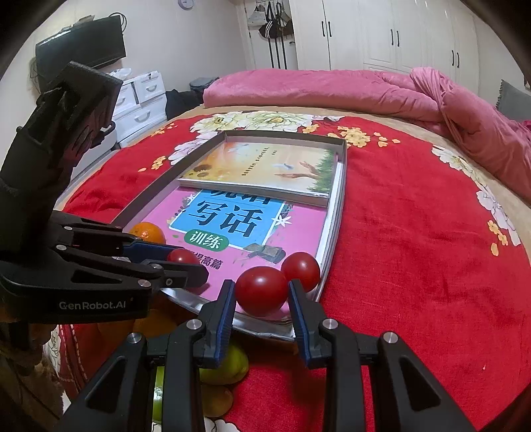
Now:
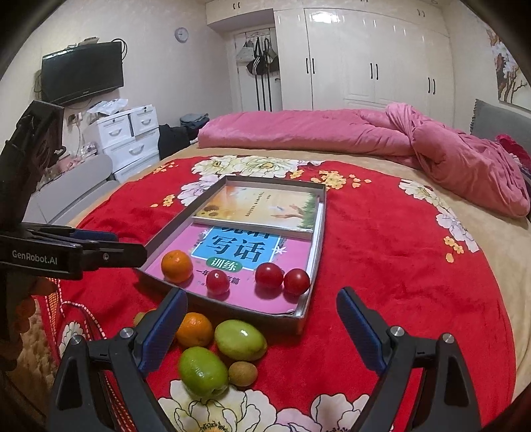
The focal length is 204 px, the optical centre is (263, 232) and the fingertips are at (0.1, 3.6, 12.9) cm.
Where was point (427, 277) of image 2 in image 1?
[473, 275]
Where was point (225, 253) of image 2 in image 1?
[210, 224]
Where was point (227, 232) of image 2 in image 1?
[217, 197]
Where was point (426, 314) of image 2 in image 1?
[470, 327]
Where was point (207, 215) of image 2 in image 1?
[196, 176]
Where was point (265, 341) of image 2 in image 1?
[244, 362]
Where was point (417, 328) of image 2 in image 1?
[456, 347]
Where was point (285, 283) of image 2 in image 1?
[284, 272]
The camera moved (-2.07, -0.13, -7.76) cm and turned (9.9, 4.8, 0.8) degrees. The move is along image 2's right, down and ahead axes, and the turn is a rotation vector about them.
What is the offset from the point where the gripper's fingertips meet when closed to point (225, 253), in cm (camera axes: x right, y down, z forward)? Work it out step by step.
In image 1: (210, 224)
Lens distortion: small
Without the rotation = (210, 224) rotated by (-9.9, -4.8, -0.8) degrees = (191, 261)
Shift in x = 191 - 225 = -34 px
Pixels from centre = 191 - 263 = -72 px
Depth = (focal length × move right - pixels from centre × move ahead) / shift = (204 × (-2.07) - (-72) × (-7.76)) / (-34) = (-422.28 - 558.72) / (-34) = -981 / (-34) = 28.9 cm
Right of the camera = (x - centre x) × depth / focal length = (225 - 263) × 28.9 / 204 = -5.4 cm
Down from the camera = (y - centre y) × depth / focal length = (253 - 232) × 28.9 / 204 = 3.0 cm
Offset = (right, down, depth) - fingertips = (-5.4, 3.0, 28.9) - (0.1, 3.6, 12.9) = (-5.5, -0.6, 16.0) cm
Between the fingers? no
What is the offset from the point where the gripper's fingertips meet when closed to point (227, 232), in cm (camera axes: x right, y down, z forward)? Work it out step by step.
In image 1: (217, 197)
Lens distortion: small
Without the rotation = (217, 197) rotated by (-9.9, -4.8, -0.8) degrees = (199, 233)
Shift in x = 199 - 227 = -28 px
Pixels from centre = 199 - 263 = -64 px
Depth = (focal length × move right - pixels from centre × move ahead) / shift = (204 × (-2.07) - (-64) × (-7.76)) / (-28) = (-422.28 - 496.64) / (-28) = -918.92 / (-28) = 32.8 cm
Right of the camera = (x - centre x) × depth / focal length = (227 - 263) × 32.8 / 204 = -5.8 cm
Down from the camera = (y - centre y) × depth / focal length = (232 - 232) × 32.8 / 204 = 0.0 cm
Offset = (right, down, depth) - fingertips = (-5.8, 0.0, 32.8) - (0.1, 3.6, 12.9) = (-5.9, -3.6, 19.9) cm
Between the fingers? no
